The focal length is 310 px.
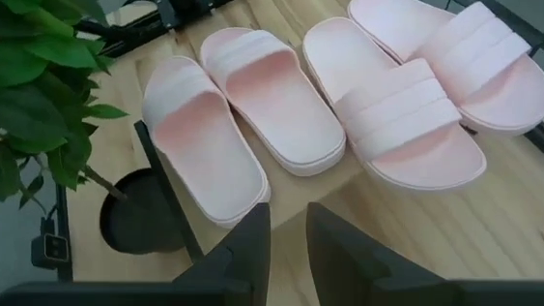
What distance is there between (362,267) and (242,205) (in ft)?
0.813

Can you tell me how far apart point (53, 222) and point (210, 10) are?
1.818ft

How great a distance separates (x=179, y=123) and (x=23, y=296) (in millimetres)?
324

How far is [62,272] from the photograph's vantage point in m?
0.502

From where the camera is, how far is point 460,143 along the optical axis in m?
0.303

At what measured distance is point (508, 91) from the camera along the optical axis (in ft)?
1.043

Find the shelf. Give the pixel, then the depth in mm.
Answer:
(391, 224), 437 mm

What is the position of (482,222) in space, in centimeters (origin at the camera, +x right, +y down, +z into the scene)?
(27.5, 9.0, 41.4)

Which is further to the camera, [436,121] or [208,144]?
[208,144]

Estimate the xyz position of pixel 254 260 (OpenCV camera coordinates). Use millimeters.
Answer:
(-4, 23, 67)

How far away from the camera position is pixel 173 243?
1.438 feet

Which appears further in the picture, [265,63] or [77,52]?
[265,63]

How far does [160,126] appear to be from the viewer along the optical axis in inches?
13.38

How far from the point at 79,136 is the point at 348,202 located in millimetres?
362

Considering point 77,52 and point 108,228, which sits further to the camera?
point 108,228

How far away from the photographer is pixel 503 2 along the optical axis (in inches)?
66.52

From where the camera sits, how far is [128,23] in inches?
30.65

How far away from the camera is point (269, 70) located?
362 millimetres
